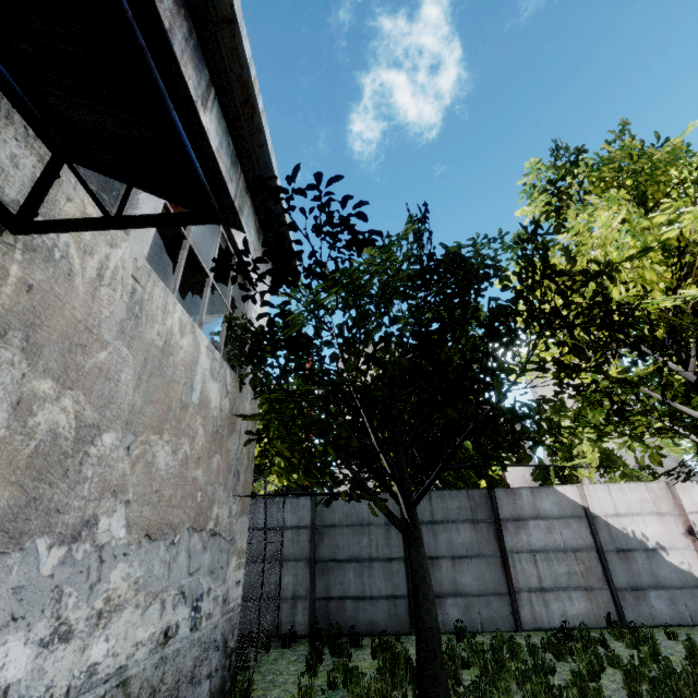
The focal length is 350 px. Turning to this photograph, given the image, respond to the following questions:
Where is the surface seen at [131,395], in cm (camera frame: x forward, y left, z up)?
(373, 232, -50)

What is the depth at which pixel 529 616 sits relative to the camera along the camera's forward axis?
988 cm

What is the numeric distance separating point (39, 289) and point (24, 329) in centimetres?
35

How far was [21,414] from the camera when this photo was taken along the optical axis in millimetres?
2504

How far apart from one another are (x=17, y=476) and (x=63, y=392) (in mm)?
682

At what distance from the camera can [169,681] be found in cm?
418

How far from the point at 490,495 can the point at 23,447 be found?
11.8 meters

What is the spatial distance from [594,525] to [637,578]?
1.60 m

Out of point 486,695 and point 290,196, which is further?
point 486,695

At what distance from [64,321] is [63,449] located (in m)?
1.06

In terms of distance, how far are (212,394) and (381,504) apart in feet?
10.6

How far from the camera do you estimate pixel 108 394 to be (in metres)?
3.39

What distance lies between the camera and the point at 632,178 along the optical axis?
6.35 m

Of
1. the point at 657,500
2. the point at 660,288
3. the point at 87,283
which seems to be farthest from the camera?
the point at 657,500

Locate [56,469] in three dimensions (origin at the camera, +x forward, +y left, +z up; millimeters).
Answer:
(2768, 2322, -956)

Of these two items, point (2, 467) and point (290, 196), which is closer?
point (2, 467)

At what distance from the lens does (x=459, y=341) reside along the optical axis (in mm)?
6441

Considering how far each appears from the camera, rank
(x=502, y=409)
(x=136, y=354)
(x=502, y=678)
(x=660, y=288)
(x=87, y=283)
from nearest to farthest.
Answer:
(x=87, y=283)
(x=136, y=354)
(x=502, y=409)
(x=660, y=288)
(x=502, y=678)

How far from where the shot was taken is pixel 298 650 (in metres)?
8.80

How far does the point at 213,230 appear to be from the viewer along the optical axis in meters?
7.33

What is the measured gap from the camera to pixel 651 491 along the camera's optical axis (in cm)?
1127

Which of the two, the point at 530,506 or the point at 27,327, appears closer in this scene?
the point at 27,327

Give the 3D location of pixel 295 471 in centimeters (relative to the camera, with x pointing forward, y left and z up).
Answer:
(439, 68, -154)
